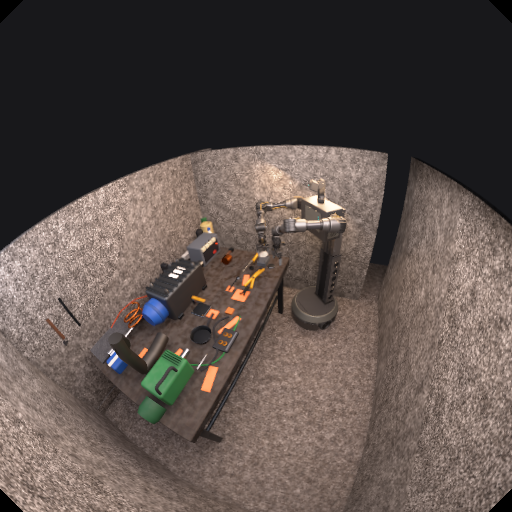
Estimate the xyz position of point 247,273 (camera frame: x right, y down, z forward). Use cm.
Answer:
(-8.0, 16.4, 194.6)

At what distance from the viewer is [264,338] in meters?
2.223

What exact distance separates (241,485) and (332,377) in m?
1.342

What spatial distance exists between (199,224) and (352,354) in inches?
97.57

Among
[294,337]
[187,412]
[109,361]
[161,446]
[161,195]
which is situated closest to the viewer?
[187,412]

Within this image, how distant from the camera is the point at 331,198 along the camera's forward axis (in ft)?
6.393

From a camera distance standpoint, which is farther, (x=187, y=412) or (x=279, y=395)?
(x=279, y=395)

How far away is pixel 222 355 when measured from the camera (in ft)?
4.081

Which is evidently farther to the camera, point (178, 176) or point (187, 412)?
point (178, 176)

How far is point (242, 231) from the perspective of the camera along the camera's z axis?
8.650 ft

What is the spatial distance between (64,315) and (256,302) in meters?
1.644

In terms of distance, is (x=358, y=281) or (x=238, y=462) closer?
(x=238, y=462)

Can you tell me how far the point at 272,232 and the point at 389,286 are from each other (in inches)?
60.60

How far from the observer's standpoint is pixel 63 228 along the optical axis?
1.095 meters

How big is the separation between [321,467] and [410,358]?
1.146 m

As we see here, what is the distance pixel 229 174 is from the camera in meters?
2.243

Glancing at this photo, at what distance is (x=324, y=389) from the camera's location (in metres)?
1.634

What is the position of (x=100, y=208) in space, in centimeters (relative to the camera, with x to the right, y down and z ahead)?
(-131.3, -40.1, 138.7)

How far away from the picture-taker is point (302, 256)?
2.488 metres

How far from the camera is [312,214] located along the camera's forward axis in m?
1.640

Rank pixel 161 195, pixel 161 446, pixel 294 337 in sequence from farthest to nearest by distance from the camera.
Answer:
pixel 294 337 > pixel 161 195 > pixel 161 446

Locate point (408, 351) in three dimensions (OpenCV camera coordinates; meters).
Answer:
(1.098, 0.687, 1.108)

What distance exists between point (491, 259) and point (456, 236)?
36.2 centimetres
